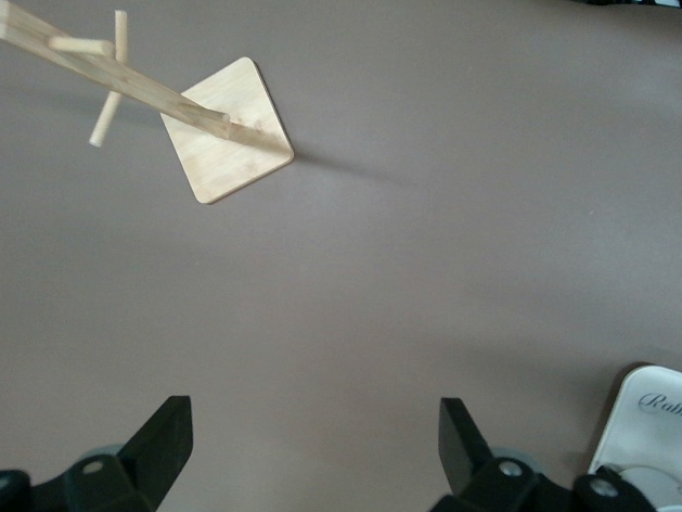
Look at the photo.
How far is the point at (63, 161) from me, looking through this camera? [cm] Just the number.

67.3

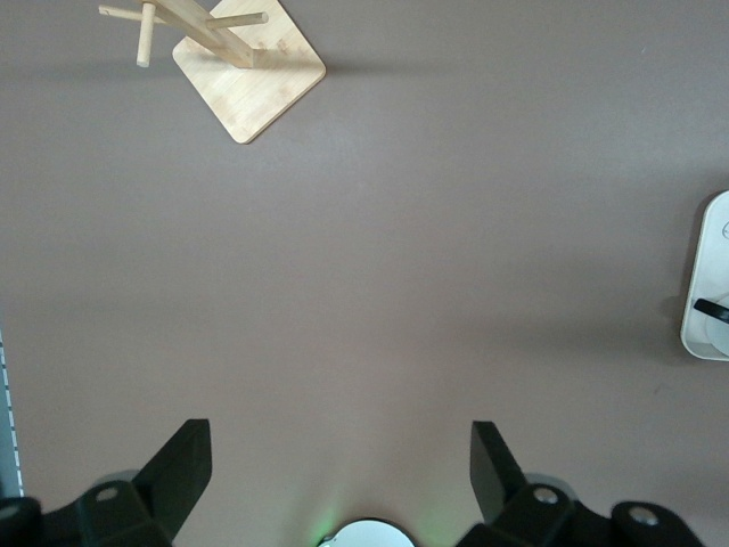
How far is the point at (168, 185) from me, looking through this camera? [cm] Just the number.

65.1

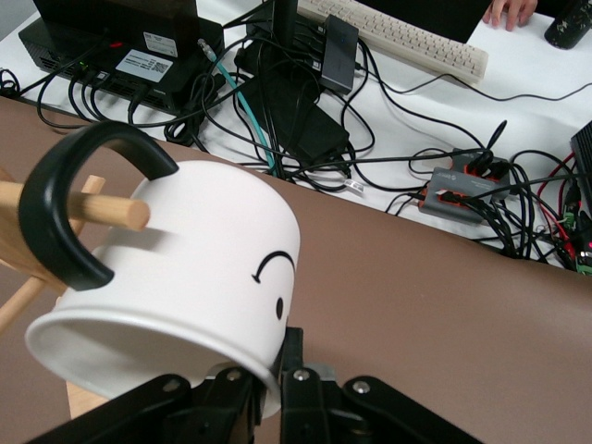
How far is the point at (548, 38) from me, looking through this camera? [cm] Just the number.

81.1

